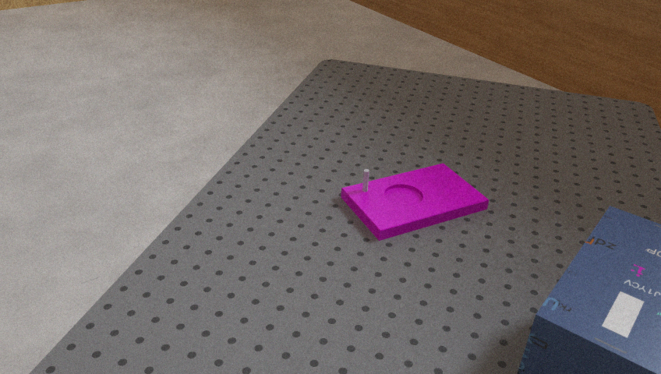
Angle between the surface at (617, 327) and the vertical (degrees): 90
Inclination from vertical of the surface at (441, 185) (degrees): 90
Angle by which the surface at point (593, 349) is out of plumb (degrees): 0
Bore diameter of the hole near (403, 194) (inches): 1.2
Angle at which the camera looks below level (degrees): 33
